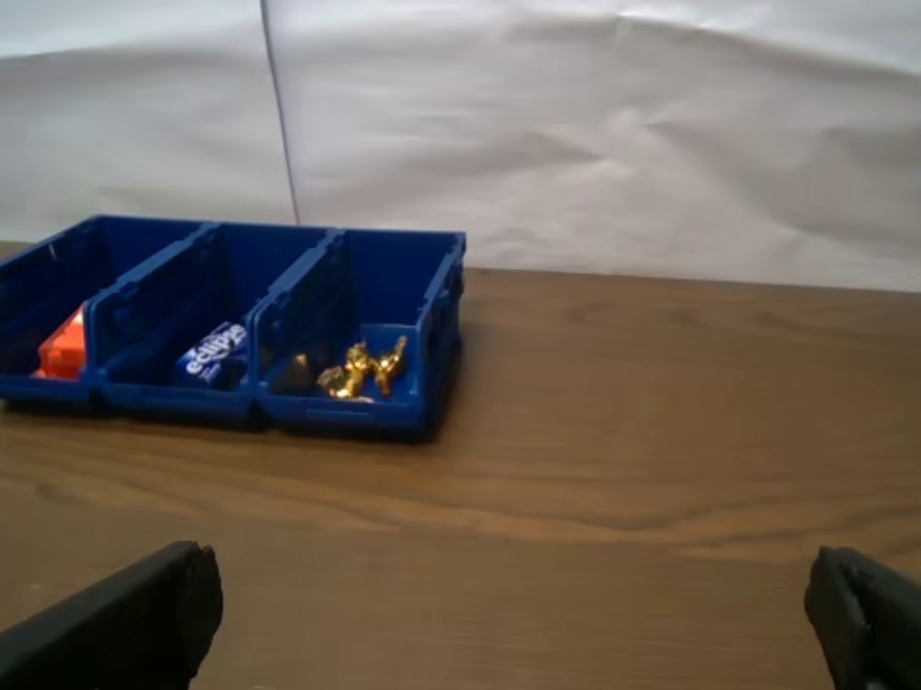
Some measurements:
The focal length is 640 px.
side-to-side offset of the blue tray located at <326, 289> from fingertips
[meters] A rough figure will do. Tell me briefly.
=> Best guess: 0.14 m to the left.
What's the along-axis gap between the gripper tips and the blue tray located at <326, 289> in meters? A rough figure will do. Tell me briefly.
=> Still 0.33 m.
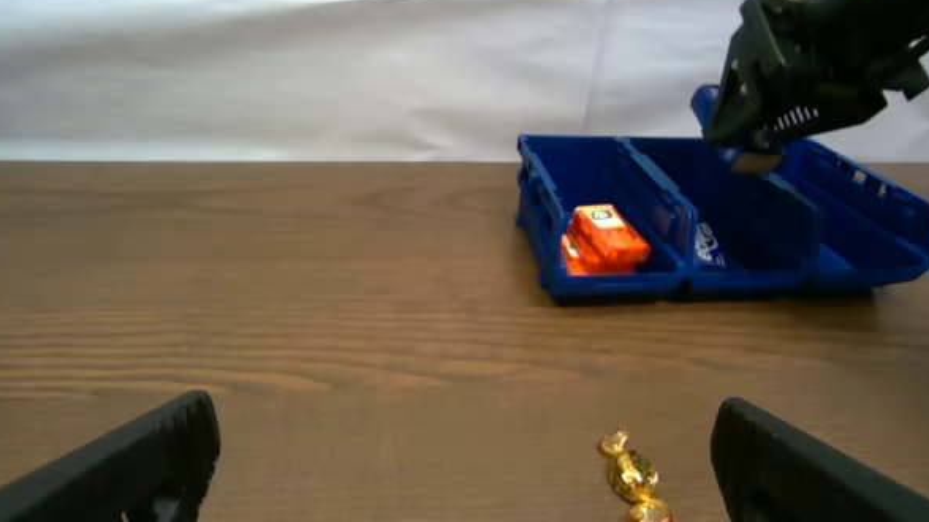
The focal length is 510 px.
side-to-side offset of the blue tray located at <801, 219> from fingertips
[meters] A rough figure will do. Tell me briefly.
=> Best guess: 0.24 m to the right.
What's the along-axis gap between the gripper tips and the orange candy located at <603, 250> in meters? A rough figure will do. Tell me briefly.
=> Still 0.28 m.
